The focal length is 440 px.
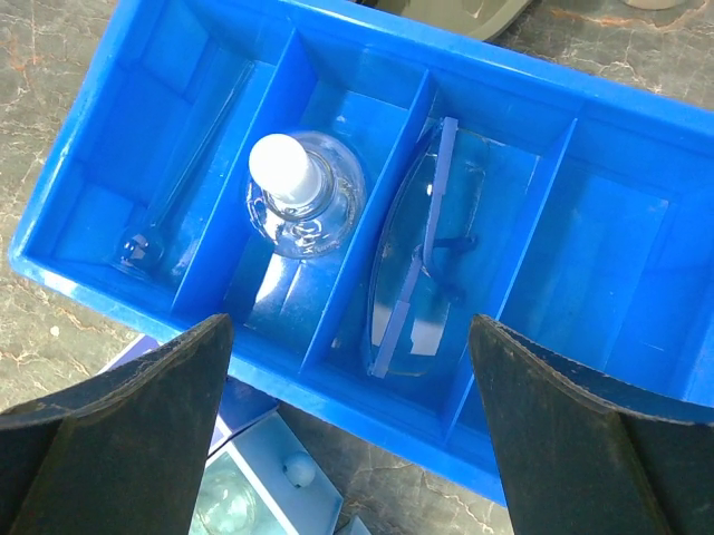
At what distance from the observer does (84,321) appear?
1.040 ft

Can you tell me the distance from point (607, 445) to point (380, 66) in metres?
0.235

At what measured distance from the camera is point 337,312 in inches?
10.23

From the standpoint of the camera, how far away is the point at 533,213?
9.14 inches

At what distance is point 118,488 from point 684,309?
0.245 m

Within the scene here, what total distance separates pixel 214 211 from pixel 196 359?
0.143m

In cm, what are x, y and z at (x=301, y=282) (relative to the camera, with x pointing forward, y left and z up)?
(29.2, 3.6, -0.9)

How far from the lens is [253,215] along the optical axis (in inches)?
9.78

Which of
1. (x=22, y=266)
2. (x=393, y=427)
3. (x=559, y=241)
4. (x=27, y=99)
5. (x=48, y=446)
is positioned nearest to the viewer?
(x=48, y=446)

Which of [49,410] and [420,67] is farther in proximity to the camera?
[420,67]

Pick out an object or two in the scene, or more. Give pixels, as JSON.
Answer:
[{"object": "thin glass rod", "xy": [201, 148]}, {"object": "blue divided bin", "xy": [335, 368]}, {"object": "white-stoppered glass flask", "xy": [296, 190]}]

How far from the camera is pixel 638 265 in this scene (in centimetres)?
26.5

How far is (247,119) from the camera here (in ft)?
1.018

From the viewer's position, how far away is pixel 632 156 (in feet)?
0.774

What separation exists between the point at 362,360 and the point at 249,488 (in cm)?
11.1

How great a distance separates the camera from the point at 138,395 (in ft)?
0.284

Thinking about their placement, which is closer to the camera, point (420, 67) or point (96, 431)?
point (96, 431)

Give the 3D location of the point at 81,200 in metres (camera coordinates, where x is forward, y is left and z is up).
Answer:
(0.256, 0.162, 0.041)
